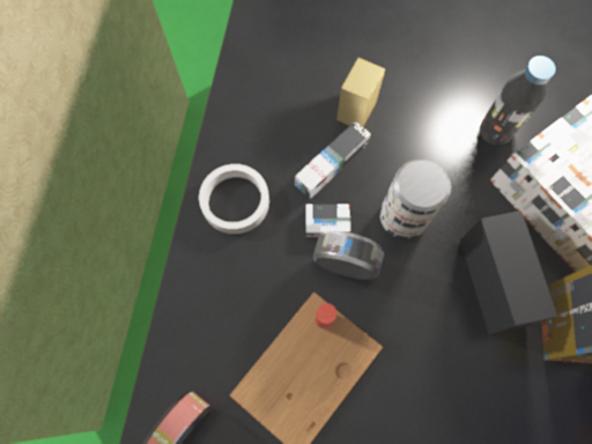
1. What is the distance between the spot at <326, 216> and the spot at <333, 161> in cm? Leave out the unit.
7.7
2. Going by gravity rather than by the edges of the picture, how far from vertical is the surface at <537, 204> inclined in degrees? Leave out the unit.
0
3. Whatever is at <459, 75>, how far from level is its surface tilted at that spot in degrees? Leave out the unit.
0
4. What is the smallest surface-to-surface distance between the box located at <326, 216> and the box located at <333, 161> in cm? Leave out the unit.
1.6
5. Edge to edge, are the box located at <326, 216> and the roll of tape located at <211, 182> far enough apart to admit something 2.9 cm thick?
Yes
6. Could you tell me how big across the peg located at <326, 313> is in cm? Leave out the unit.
2.4
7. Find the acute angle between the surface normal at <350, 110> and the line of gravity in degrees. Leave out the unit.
90
